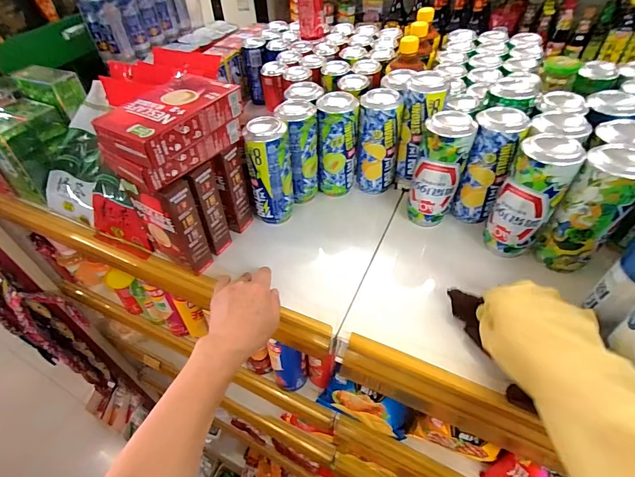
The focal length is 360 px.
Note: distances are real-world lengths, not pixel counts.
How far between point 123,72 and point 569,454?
83.1 cm

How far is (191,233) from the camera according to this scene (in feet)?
1.568

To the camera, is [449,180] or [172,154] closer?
[172,154]

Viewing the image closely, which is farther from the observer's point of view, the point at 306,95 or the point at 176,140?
the point at 306,95

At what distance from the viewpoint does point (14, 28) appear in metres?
0.704

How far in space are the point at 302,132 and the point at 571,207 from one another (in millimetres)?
354

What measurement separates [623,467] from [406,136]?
1.500ft

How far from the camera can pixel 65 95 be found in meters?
0.596

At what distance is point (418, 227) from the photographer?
593 mm

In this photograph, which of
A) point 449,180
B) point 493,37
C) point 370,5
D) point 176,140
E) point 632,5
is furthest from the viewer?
point 370,5

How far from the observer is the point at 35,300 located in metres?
0.843

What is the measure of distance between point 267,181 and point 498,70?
44.4 cm

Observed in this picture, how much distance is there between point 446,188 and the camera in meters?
0.527

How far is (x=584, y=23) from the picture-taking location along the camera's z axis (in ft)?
4.527

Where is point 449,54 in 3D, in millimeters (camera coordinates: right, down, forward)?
(243, -344, 694)

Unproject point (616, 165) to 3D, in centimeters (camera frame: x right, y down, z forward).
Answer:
(31.7, -7.8, 41.5)

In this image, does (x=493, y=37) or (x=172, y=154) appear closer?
(x=172, y=154)

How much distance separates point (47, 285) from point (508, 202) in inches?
41.04

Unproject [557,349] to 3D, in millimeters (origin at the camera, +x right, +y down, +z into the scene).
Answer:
(205, 95, 331)

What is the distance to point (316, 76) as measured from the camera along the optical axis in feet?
2.275

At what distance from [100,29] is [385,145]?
689mm

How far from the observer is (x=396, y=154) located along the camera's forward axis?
2.004 ft

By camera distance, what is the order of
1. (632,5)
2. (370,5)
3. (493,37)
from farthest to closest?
(370,5) > (632,5) > (493,37)
